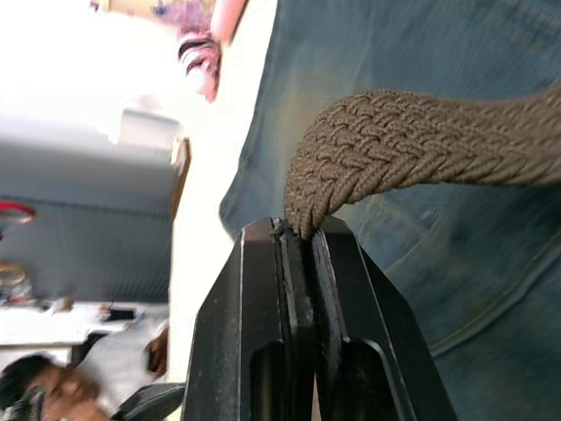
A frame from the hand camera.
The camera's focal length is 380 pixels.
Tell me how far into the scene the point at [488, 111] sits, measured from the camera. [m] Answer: Approximately 0.074 metres.
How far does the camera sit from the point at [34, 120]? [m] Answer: Approximately 0.865 metres.
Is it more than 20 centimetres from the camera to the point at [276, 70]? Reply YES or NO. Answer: YES.
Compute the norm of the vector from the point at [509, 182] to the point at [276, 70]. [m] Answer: Approximately 0.319 metres.
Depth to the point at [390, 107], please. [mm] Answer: Approximately 76 millimetres.
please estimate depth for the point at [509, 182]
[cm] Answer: Approximately 7.0 centimetres.
